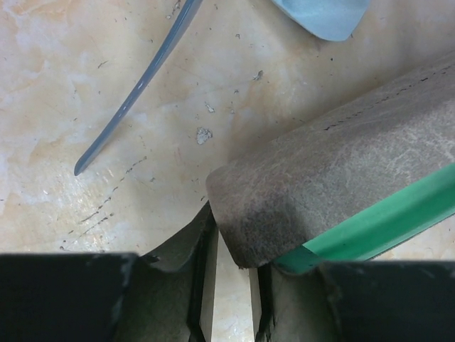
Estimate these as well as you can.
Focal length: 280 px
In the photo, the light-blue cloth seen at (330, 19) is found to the right of the gripper.
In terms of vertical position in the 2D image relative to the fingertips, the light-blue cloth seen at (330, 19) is further up.
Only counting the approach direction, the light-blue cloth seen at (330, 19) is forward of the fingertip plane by 2.6 inches.
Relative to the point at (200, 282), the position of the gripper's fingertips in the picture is higher.
